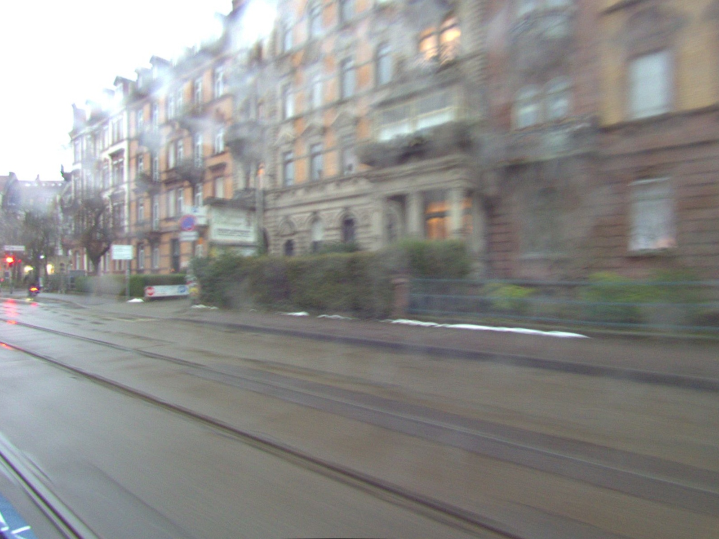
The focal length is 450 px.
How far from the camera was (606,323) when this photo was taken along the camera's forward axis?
1051 centimetres

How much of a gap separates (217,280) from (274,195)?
8365 millimetres

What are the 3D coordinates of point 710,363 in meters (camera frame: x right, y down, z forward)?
(5.47, 1.43, 7.26)

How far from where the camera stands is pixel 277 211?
25144mm

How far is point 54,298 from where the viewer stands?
30.1m

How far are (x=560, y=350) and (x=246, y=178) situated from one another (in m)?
22.4

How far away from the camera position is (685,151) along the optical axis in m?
13.6

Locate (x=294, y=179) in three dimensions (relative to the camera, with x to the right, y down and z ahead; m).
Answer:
(-3.53, -4.75, 24.21)

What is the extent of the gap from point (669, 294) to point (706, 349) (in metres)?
2.14

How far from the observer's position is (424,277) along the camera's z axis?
43.4 feet

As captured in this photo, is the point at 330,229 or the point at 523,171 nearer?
the point at 523,171

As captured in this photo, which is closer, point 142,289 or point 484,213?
point 484,213

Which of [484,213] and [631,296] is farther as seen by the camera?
[484,213]

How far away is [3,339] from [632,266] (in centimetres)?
1792

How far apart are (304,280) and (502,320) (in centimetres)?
649

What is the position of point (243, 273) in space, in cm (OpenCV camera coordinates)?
(-447, 16, 1705)

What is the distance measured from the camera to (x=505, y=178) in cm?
1685

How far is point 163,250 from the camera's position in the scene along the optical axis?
33.4 meters

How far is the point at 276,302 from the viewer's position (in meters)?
16.3

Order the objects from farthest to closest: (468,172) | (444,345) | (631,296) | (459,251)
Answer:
(468,172) → (459,251) → (631,296) → (444,345)

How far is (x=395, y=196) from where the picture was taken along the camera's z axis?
1770 centimetres

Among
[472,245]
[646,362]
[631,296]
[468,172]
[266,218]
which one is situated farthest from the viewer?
[266,218]

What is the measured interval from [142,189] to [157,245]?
4.44 m
